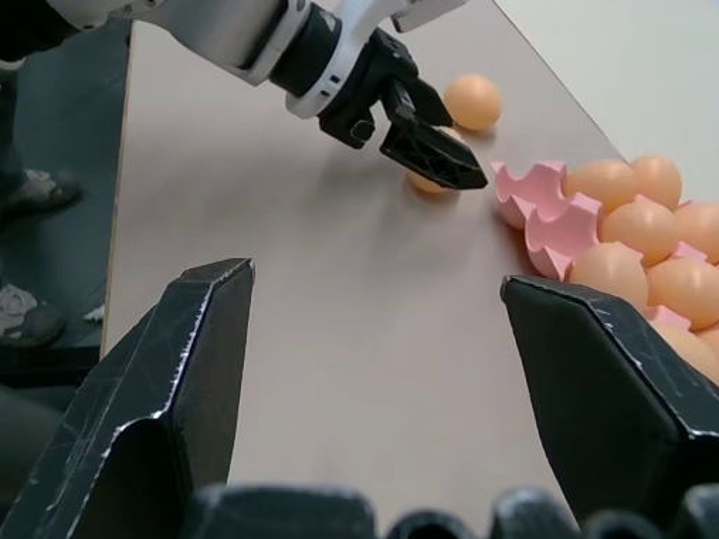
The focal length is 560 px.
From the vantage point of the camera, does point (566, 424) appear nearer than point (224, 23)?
Yes

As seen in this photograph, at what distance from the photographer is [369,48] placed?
0.996 feet

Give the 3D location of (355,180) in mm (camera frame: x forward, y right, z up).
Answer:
(368, -3, 59)

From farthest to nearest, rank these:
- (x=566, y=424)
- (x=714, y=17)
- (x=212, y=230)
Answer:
(x=714, y=17)
(x=212, y=230)
(x=566, y=424)

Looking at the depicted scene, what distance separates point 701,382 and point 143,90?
39.8cm

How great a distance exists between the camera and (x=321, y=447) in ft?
0.797

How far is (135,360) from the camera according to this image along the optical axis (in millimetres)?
64

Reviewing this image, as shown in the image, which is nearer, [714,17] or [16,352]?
[714,17]

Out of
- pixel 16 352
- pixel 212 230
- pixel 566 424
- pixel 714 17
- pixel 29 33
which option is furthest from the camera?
pixel 16 352

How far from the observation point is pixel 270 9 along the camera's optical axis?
0.887 ft

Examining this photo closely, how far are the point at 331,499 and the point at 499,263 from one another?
30.3 centimetres

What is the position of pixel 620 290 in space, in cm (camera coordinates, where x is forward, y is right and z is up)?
(28.4, 13.1, -1.0)

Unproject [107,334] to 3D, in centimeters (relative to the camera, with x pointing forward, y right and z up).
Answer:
(25.5, -11.7, -3.0)

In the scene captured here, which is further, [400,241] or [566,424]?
[400,241]

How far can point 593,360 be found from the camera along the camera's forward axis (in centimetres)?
7.5

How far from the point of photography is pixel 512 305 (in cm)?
10.3

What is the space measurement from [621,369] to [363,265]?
25.4 centimetres

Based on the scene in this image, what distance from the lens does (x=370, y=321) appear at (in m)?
0.295

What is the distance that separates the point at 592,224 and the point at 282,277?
0.187m

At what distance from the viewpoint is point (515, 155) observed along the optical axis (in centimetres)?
42.5

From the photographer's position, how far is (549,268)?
1.049ft

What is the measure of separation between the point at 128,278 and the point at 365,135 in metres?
0.156
